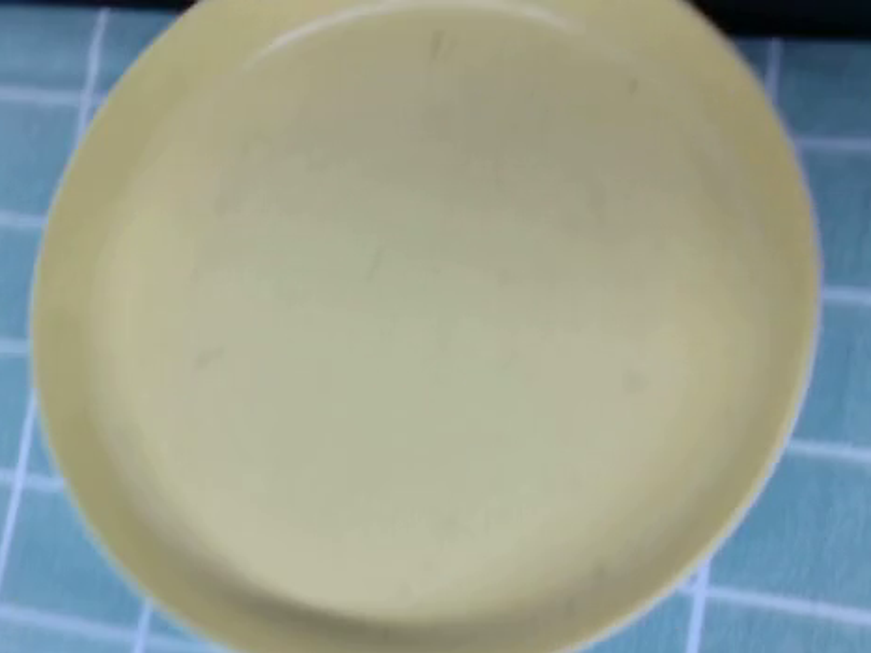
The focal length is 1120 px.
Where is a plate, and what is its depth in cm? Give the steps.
Location: (428, 336)
Endpoints: (34, 344), (815, 344)
Span in pixels = 815 - 34 = 781 px
Physical span ≈ 21.5 cm
Distance from the camera = focal length * physical span / span in pixels = 1120 * 21.5 / 781 = 30.8 cm
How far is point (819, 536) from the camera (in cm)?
31.5
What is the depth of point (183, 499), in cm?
34.3
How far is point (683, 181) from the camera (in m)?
0.31
